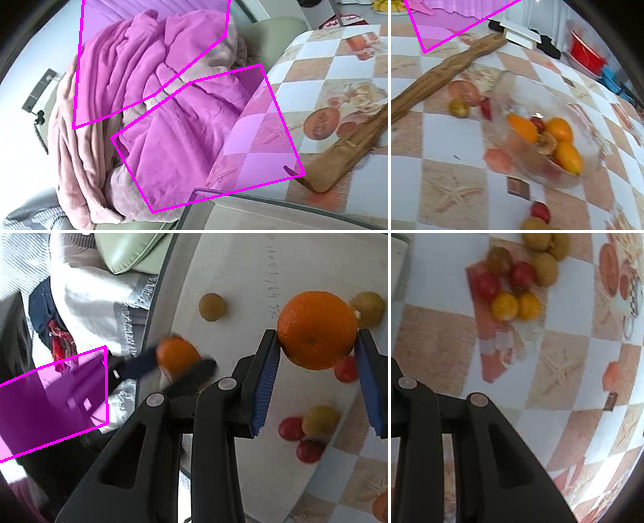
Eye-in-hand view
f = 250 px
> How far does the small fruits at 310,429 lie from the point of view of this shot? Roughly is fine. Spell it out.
Sixteen centimetres
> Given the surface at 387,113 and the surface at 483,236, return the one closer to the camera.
The surface at 483,236
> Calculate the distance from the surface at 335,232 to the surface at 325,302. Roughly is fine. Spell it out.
Ten centimetres
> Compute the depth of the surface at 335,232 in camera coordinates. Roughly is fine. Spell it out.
Twenty centimetres
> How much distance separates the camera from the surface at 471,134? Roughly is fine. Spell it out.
Eighteen centimetres
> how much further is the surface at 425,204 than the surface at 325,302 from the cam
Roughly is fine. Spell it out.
Eight centimetres
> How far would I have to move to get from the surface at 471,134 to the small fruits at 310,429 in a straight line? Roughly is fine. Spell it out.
Thirty centimetres
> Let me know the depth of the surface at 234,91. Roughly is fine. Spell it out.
Thirty-nine centimetres
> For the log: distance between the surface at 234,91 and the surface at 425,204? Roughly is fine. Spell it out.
Forty-seven centimetres
